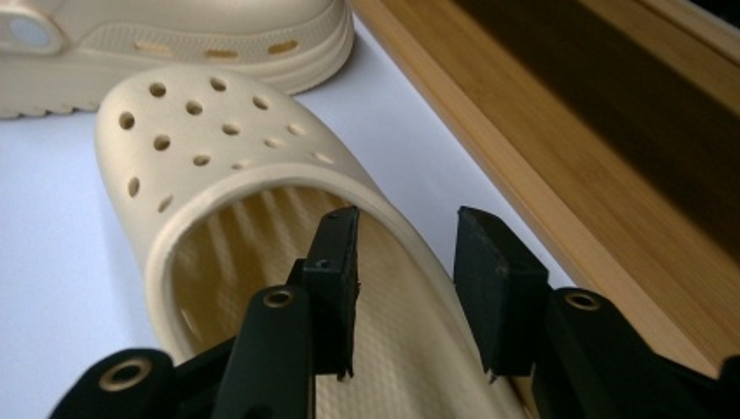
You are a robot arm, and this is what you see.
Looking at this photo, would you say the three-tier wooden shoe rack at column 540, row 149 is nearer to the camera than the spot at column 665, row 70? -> Yes
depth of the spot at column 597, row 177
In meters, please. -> 0.210 meters
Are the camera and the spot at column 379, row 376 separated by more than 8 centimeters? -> Yes
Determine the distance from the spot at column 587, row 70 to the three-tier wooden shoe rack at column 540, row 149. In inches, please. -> 3.4 inches
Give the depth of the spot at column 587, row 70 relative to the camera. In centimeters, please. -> 25.7 centimeters
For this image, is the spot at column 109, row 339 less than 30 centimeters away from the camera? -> Yes
